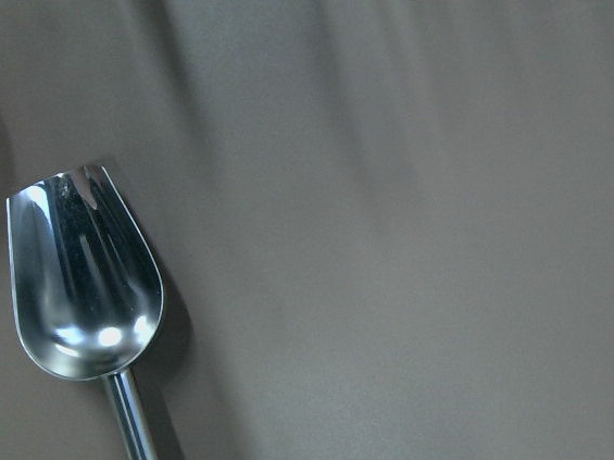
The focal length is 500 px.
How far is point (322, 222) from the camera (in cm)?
36.5
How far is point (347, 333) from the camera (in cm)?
36.8
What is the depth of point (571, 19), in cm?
36.5
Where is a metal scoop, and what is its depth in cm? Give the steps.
Position in the image: (88, 299)
Opposite edges: (27, 351), (150, 340)
Size in pixels = √((150 - 27)² + (351 - 340)²) = 123 px
Physical size ≈ 7.9 cm
Depth = focal length · physical size / size in pixels = 500 · 7.9 / 123 = 32.1 cm
